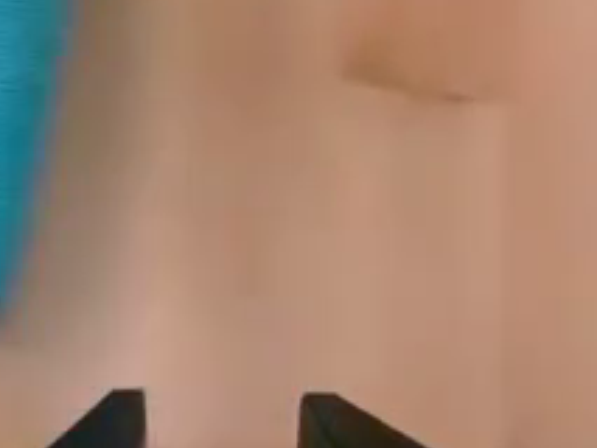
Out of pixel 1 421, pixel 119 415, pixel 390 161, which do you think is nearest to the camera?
pixel 119 415

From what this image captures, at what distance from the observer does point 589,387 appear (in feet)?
0.749

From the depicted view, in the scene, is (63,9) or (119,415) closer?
(119,415)

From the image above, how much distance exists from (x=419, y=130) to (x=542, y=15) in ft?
0.161

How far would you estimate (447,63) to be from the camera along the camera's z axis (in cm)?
24.2

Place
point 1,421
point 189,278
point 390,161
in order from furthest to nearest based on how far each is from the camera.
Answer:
point 390,161, point 189,278, point 1,421

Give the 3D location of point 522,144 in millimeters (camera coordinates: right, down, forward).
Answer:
(55, -20, 241)

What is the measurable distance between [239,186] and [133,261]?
32mm

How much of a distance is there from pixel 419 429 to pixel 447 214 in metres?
0.053

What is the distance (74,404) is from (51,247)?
36 mm

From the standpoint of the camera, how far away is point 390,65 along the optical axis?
237 mm

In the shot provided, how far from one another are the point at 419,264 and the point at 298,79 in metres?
0.054

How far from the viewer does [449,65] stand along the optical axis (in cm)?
24.2

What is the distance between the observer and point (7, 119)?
0.613 ft

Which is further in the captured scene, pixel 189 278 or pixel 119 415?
pixel 189 278

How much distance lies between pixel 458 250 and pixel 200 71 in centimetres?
7.6

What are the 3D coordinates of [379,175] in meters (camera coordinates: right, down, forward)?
(0.019, -0.012, 0.229)

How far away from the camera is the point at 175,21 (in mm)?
225

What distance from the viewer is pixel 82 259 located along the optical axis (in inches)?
7.99

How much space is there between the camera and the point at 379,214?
0.226 meters

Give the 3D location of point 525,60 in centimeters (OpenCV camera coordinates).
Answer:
(5.7, -4.2, 24.8)

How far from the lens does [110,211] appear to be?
208mm

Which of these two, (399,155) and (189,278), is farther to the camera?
(399,155)
